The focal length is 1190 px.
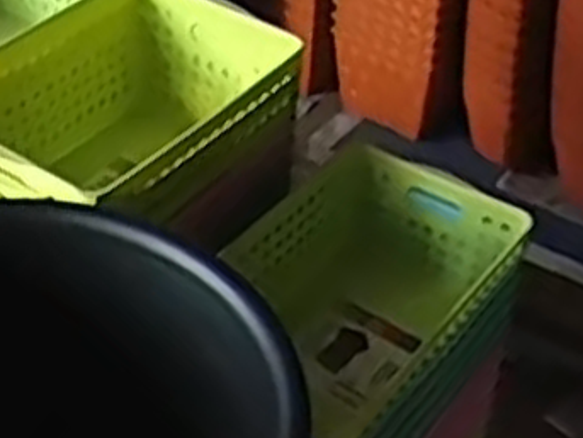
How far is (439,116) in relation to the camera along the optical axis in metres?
1.823

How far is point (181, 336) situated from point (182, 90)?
37.8cm

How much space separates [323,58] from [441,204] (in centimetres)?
95.3

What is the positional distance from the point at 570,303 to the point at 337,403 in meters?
0.846

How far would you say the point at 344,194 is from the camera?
3.114 feet

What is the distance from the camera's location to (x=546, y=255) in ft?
5.413

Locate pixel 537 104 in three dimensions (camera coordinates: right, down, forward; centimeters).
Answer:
(34.7, -16.2, 170.8)

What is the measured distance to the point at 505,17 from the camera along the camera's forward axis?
62.83 inches

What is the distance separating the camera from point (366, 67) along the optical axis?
180.0 cm

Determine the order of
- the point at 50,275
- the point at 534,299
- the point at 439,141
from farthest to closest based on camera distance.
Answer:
1. the point at 439,141
2. the point at 534,299
3. the point at 50,275

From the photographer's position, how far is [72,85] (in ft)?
3.151

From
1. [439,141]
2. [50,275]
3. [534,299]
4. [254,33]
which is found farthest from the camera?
[439,141]

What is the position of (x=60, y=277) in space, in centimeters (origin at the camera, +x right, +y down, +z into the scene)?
(-13.6, 3.5, 69.7)

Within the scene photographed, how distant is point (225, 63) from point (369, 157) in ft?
0.477

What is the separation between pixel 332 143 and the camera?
72.61 inches

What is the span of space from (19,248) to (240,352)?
0.145 metres

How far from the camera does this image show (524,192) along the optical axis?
6.130 feet

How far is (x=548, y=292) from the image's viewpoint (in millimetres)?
1628

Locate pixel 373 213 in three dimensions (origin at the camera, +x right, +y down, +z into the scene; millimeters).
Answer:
(65, -5, 967)

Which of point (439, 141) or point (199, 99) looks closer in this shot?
point (199, 99)

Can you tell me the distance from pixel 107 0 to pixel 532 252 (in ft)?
2.766

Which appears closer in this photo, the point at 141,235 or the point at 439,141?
the point at 141,235

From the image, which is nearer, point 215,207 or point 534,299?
point 215,207
